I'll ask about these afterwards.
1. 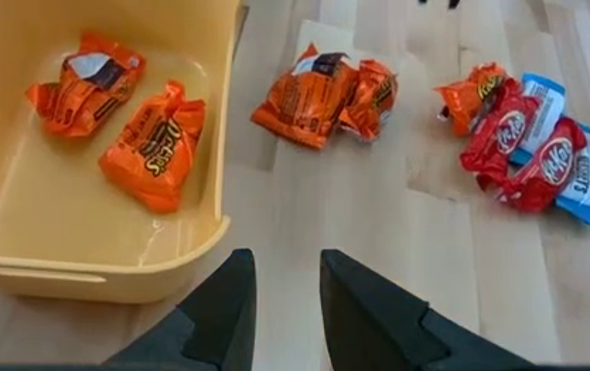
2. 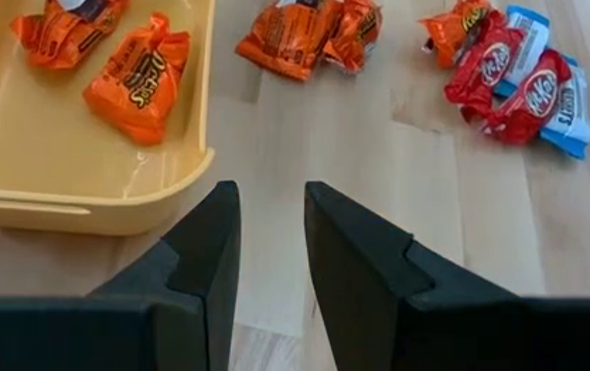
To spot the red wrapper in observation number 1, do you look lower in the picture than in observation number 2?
Yes
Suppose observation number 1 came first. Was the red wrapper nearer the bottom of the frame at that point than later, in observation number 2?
Yes
